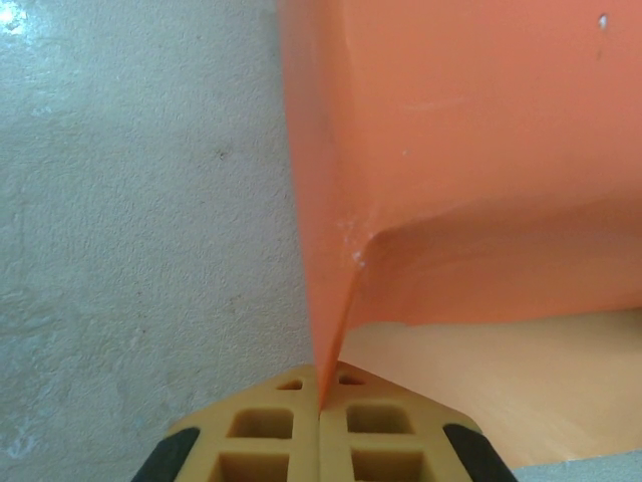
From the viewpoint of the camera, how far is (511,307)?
0.114 meters

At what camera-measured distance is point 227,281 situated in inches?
4.59

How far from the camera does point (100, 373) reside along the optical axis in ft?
0.356

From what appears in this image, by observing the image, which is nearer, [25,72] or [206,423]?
[206,423]

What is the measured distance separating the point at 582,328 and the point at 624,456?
0.127ft

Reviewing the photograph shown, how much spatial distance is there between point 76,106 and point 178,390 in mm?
93

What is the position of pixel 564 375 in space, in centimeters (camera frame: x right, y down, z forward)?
(7.5, 4.2, 11.8)

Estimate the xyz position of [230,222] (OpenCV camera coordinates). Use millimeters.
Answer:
(-27, -5, 120)

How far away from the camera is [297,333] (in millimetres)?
116

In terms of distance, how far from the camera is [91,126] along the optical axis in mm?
122

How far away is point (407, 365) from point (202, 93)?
106mm

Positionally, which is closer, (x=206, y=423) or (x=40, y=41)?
(x=206, y=423)

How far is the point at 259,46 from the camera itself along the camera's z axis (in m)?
0.132

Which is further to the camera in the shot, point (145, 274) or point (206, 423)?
point (145, 274)

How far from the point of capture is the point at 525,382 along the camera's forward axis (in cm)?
11.6

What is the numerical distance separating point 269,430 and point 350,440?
20 mm

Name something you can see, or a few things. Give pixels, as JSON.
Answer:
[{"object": "paper", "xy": [450, 152]}]

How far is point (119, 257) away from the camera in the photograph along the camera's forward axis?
115mm
